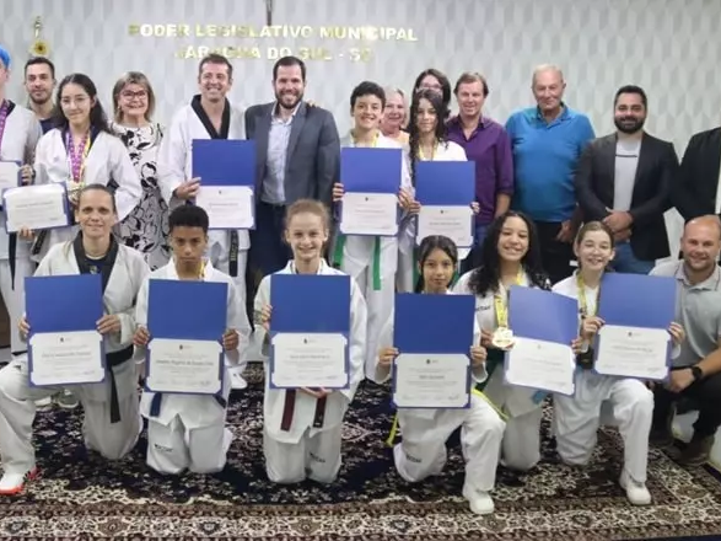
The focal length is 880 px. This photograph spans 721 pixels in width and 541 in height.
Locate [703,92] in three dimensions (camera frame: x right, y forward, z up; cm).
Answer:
(282, 738, 146)

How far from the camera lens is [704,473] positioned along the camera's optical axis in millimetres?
3501

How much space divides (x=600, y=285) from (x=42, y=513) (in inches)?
85.0

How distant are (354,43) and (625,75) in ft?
7.35

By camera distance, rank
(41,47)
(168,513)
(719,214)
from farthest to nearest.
(41,47) → (719,214) → (168,513)

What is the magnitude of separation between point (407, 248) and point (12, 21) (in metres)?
3.96

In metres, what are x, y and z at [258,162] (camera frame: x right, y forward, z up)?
(-0.49, 4.18, 0.51)

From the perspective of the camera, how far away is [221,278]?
3278mm

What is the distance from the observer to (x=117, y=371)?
3.25m

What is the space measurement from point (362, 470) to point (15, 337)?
1.82 meters

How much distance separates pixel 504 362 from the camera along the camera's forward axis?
127 inches

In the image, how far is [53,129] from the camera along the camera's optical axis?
3.88 metres

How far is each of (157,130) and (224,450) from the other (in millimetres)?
1762

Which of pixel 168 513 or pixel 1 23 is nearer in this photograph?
pixel 168 513

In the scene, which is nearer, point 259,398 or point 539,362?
point 539,362

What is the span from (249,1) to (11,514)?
4.72 metres

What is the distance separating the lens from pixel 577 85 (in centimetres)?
717

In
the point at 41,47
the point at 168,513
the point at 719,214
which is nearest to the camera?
the point at 168,513

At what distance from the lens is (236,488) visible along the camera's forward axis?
10.4 feet

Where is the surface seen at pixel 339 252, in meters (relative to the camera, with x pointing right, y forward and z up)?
(-0.10, 4.13, 0.08)

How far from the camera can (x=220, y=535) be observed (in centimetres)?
282

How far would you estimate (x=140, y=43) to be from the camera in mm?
6599

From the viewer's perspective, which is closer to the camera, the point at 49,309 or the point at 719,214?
the point at 49,309
